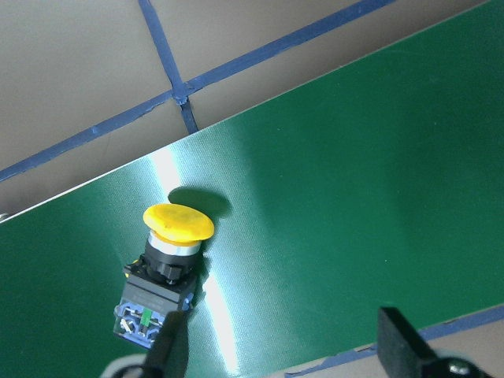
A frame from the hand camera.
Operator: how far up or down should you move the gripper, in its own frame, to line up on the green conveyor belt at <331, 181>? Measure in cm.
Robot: up by 5.9
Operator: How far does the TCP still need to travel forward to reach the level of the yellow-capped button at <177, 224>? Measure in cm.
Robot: 4.5
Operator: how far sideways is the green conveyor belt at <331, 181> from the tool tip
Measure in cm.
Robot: right by 3.1
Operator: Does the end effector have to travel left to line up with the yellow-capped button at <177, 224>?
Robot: yes
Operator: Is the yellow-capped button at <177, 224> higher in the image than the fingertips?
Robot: yes
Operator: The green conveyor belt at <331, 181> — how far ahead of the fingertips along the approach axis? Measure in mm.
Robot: 47
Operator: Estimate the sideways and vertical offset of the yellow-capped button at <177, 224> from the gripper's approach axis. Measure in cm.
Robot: left by 5.4 / up by 3.5
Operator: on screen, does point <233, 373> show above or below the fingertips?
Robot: below
